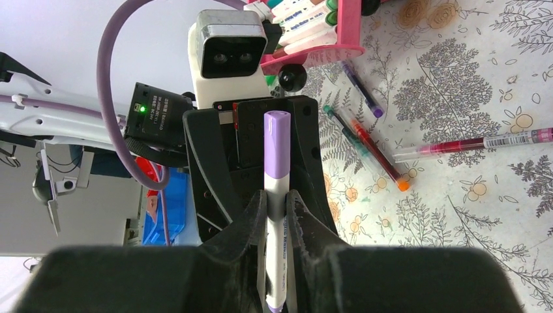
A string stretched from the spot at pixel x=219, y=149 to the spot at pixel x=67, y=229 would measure 99 inches.
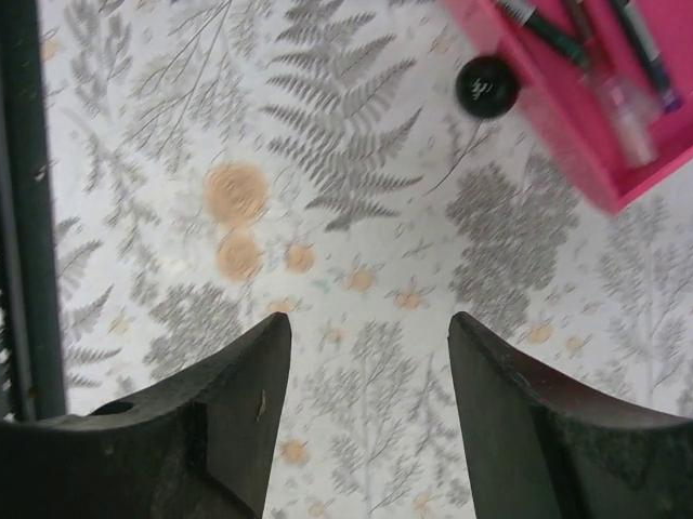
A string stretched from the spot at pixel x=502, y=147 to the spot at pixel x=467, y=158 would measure 1 inch.
